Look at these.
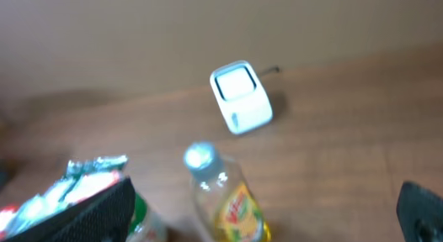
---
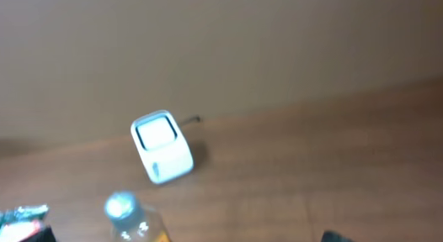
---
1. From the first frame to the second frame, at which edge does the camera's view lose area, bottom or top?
bottom
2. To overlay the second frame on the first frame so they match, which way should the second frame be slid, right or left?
right
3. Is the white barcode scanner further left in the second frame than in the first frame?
yes
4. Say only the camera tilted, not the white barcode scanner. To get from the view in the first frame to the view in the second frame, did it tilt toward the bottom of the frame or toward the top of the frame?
toward the top of the frame
